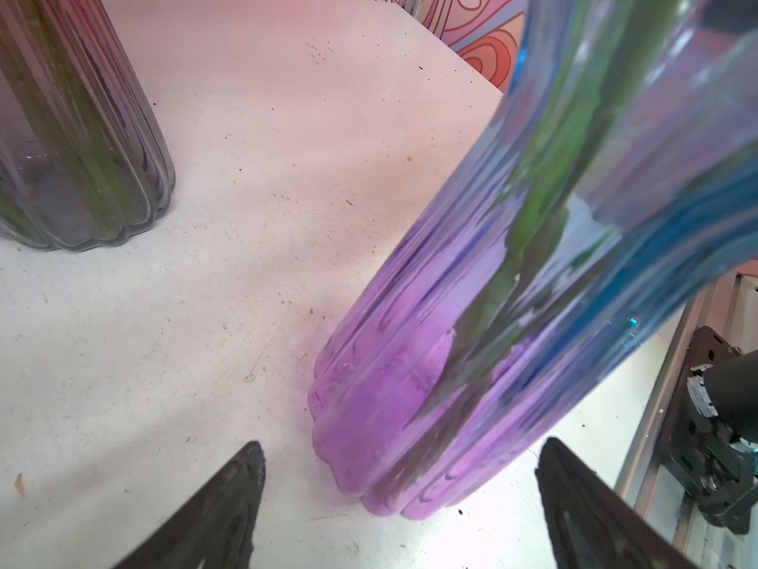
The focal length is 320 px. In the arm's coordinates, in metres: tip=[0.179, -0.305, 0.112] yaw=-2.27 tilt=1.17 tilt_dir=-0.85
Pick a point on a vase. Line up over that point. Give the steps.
Vase: pixel (59, 172)
Where the gripper would land: (333, 503)
Gap right in the picture ≈ -0.160 m
Gap up in the picture ≈ 0.119 m
Picture right, in the arm's axes = (cos(yaw), sin(yaw)) = (cos(-2.27), sin(-2.27)) = (-0.644, -0.765)
Picture up, in the arm's axes = (-sin(yaw), cos(yaw)) = (0.765, -0.644)
Move = gap right × picture right + gap up × picture up = -0.160 × (-0.644, -0.765) + 0.119 × (0.765, -0.644) = (0.194, 0.046) m
Goal = tip + move = (0.179, -0.305) + (0.194, 0.046) = (0.373, -0.259) m
Length of the move = √(0.194² + 0.046²) = 0.199 m
Lined up before moving (within 0.02 m)? 0.199 ≥ 0.02, so no
